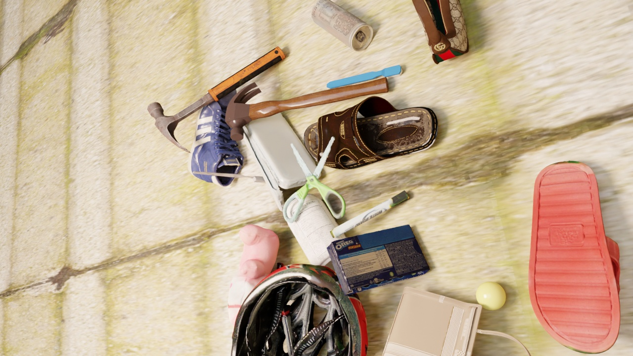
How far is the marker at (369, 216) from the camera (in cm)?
76.7
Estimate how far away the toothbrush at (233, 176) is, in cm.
90.4
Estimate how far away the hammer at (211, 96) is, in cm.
97.4
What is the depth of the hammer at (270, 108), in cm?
86.4
